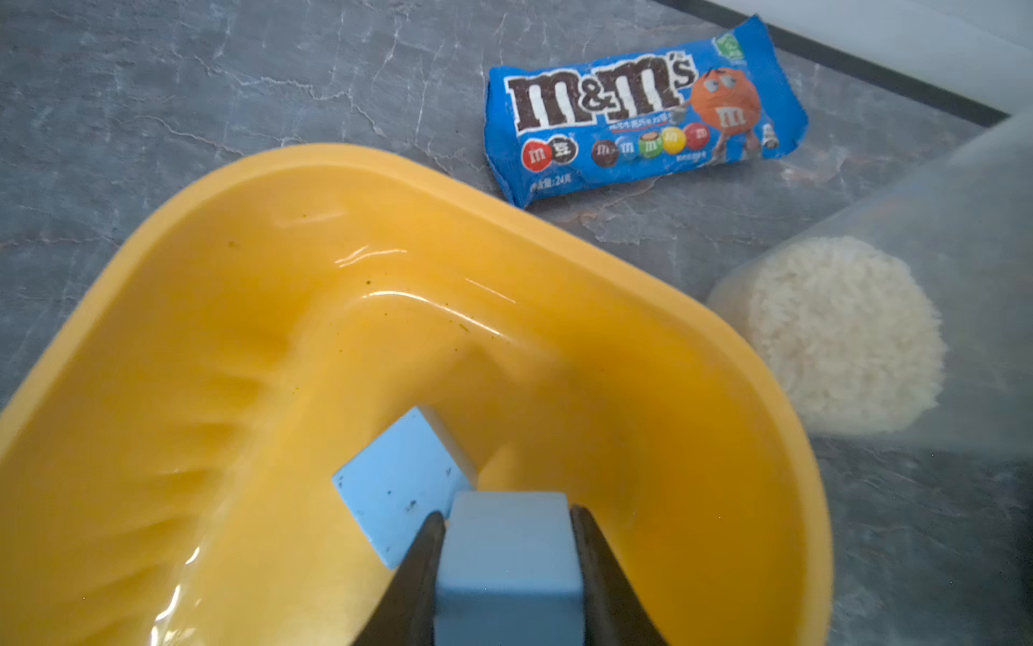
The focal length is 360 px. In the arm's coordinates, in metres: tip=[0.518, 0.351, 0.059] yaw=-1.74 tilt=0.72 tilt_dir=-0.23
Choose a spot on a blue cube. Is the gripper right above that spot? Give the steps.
Blue cube: pixel (508, 565)
Where the gripper would land: (507, 526)
Gap right in the picture ≈ -0.002 m
Gap up in the picture ≈ -0.002 m
Picture right, in the arm's axes = (cos(yaw), sin(yaw)) = (cos(-1.74), sin(-1.74)) = (-0.168, -0.986)
Picture up, in the arm's axes = (-sin(yaw), cos(yaw)) = (0.986, -0.168)
Move = gap right × picture right + gap up × picture up = -0.002 × (-0.168, -0.986) + (-0.002) × (0.986, -0.168) = (-0.002, 0.002) m
New position = tip + move = (0.518, 0.351) + (-0.002, 0.002) = (0.516, 0.353) m
Distance to move = √((-0.002)² + 0.002²) = 0.003 m
Lined up (within 0.02 m)? 0.003 < 0.02, so yes
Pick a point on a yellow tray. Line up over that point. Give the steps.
Yellow tray: pixel (168, 234)
Where the gripper would land: (507, 526)
Gap right in the picture ≈ -0.078 m
Gap up in the picture ≈ 0.063 m
Picture right, in the arm's axes = (cos(yaw), sin(yaw)) = (cos(-1.74), sin(-1.74)) = (-0.168, -0.986)
Picture up, in the arm's axes = (-sin(yaw), cos(yaw)) = (0.986, -0.168)
Move = gap right × picture right + gap up × picture up = -0.078 × (-0.168, -0.986) + 0.063 × (0.986, -0.168) = (0.075, 0.066) m
New position = tip + move = (0.518, 0.351) + (0.075, 0.066) = (0.593, 0.417) m
Distance to move = √(0.075² + 0.066²) = 0.100 m
Already lined up (within 0.02 m)? 0.100 ≥ 0.02, so no
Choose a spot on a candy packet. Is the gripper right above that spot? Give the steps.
Candy packet: pixel (642, 112)
Where the gripper would land: (507, 526)
Gap right in the picture ≈ 0.058 m
Gap up in the picture ≈ 0.145 m
Picture right, in the arm's axes = (cos(yaw), sin(yaw)) = (cos(-1.74), sin(-1.74)) = (-0.168, -0.986)
Picture up, in the arm's axes = (-sin(yaw), cos(yaw)) = (0.986, -0.168)
Move = gap right × picture right + gap up × picture up = 0.058 × (-0.168, -0.986) + 0.145 × (0.986, -0.168) = (0.133, -0.082) m
New position = tip + move = (0.518, 0.351) + (0.133, -0.082) = (0.651, 0.269) m
Distance to move = √(0.133² + (-0.082)²) = 0.156 m
Lined up (within 0.02 m)? 0.156 ≥ 0.02, so no
